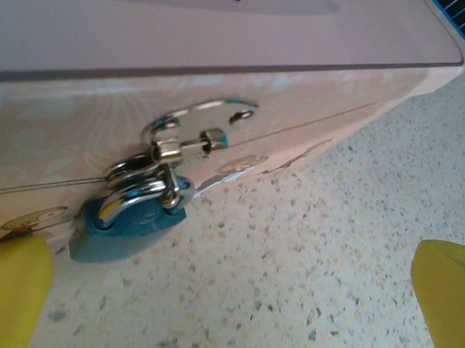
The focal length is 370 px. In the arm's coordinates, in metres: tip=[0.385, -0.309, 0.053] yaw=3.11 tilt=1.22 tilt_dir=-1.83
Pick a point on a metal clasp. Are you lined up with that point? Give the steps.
Metal clasp: pixel (204, 110)
Where the gripper would land if lowered vertically: (166, 291)
Error right in the picture ≈ -0.028 m, after correcting for the viewing angle (in raw pixels, the point is right of the landing spot)
Error up in the picture ≈ 0.011 m
Picture right, in the arm's axes = (cos(yaw), sin(yaw)) = (cos(3.11), sin(3.11)) = (-1.000, 0.032)
Picture up, in the arm's axes = (-sin(yaw), cos(yaw)) = (-0.032, -1.000)
Move = error right × picture right + error up × picture up = -0.028 × (-1.000, 0.032) + 0.011 × (-0.032, -1.000) = (0.028, -0.012) m
Target = tip + move = (0.385, -0.309) + (0.028, -0.012) = (0.413, -0.321) m
Distance to move = √(0.028² + (-0.012)²) = 0.030 m
Lined up (within 0.02 m)? 0.030 ≥ 0.02, so no
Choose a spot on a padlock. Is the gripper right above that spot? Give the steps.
Padlock: pixel (128, 226)
Where the gripper would land if lowered vertically: (166, 291)
Error right in the picture ≈ -0.027 m
Error up in the picture ≈ 0.003 m
Picture right, in the arm's axes = (cos(yaw), sin(yaw)) = (cos(3.11), sin(3.11)) = (-1.000, 0.032)
Picture up, in the arm's axes = (-sin(yaw), cos(yaw)) = (-0.032, -1.000)
Move = error right × picture right + error up × picture up = -0.027 × (-1.000, 0.032) + 0.003 × (-0.032, -1.000) = (0.027, -0.004) m
Target = tip + move = (0.385, -0.309) + (0.027, -0.004) = (0.412, -0.313) m
Distance to move = √(0.027² + (-0.004)²) = 0.027 m
Lined up (within 0.02 m)? 0.027 ≥ 0.02, so no
